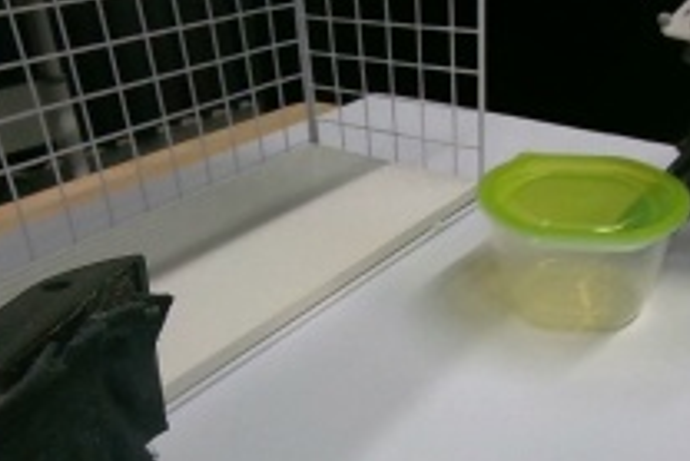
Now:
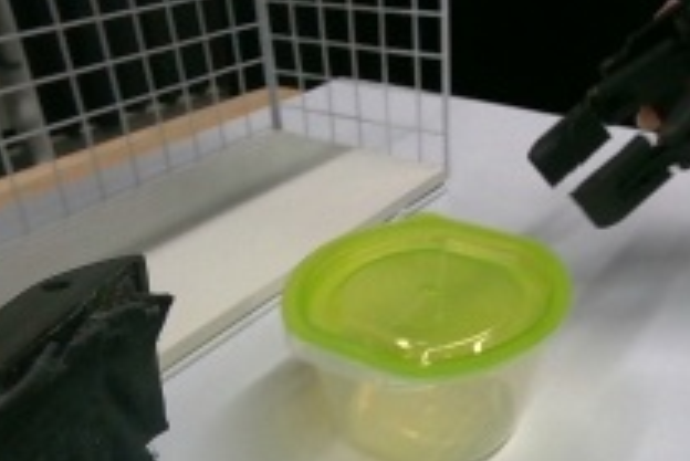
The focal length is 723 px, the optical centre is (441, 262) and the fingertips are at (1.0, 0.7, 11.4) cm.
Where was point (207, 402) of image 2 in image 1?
[241, 412]
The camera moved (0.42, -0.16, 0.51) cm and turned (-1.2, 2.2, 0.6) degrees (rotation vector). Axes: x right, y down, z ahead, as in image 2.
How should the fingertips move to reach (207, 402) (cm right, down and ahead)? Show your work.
Same point in image 1: (241, 412)
Lens distortion: small
Corrected for the turn = (241, 412) rotated by (1.2, -2.2, -0.6) degrees = (213, 400)
Parallax in x = 213 - 207 = 6 px, too small to triangulate
Estimated depth: about 30.6 cm
Right of the camera = (x - centre x) * depth / focal length = (207 - 441) * 30.6 / 723 = -9.9 cm
Down from the camera = (y - centre y) * depth / focal length = (402 - 262) * 30.6 / 723 = 5.9 cm
From the fingertips = (right, down, depth) - fingertips = (-9.9, 5.9, 30.6) - (1.0, 0.7, 11.4) = (-10.9, 5.2, 19.2) cm
Between the fingers? no
